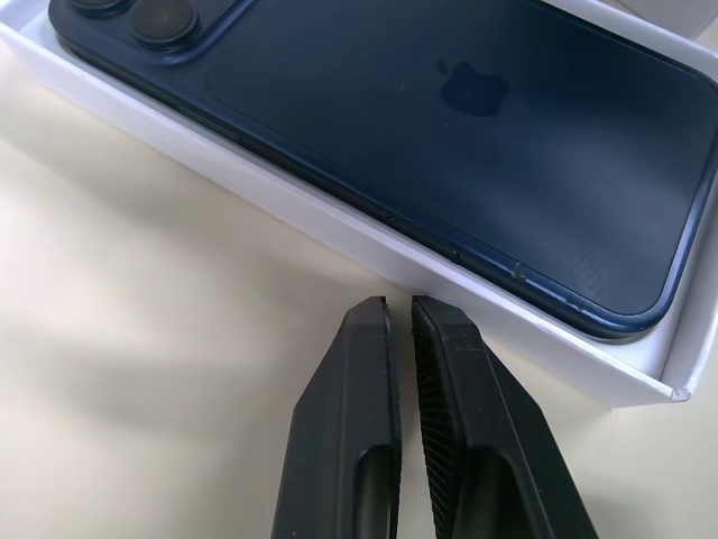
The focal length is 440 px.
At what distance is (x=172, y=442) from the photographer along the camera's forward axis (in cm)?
9.0

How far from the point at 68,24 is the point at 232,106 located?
0.158ft

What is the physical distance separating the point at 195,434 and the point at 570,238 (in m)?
0.088

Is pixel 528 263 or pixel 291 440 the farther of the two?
pixel 528 263

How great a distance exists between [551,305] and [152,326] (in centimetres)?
8.6

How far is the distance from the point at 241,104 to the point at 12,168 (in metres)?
0.065

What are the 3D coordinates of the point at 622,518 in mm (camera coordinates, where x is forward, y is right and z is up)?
(91, 55, -51)

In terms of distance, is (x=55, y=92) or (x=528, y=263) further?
(x=55, y=92)

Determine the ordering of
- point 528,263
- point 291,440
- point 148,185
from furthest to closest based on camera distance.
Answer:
point 148,185 > point 528,263 > point 291,440

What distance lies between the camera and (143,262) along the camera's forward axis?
106mm

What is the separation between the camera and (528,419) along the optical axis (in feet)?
0.203

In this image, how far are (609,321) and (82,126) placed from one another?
135 mm

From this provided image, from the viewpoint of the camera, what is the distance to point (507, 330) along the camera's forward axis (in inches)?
3.55

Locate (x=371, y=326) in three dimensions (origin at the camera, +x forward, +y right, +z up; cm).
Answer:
(7.6, 0.2, -0.9)

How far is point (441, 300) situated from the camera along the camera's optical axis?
0.094m

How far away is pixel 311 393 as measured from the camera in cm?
6.6

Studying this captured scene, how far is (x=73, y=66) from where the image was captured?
99mm

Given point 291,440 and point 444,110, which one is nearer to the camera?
point 291,440

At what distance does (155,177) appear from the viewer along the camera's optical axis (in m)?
0.112

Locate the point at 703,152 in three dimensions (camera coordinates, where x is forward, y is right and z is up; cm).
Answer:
(10.2, 8.1, 2.9)

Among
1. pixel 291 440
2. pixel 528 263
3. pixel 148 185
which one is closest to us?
pixel 291 440

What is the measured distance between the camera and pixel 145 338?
98 millimetres

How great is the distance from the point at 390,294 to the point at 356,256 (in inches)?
0.47
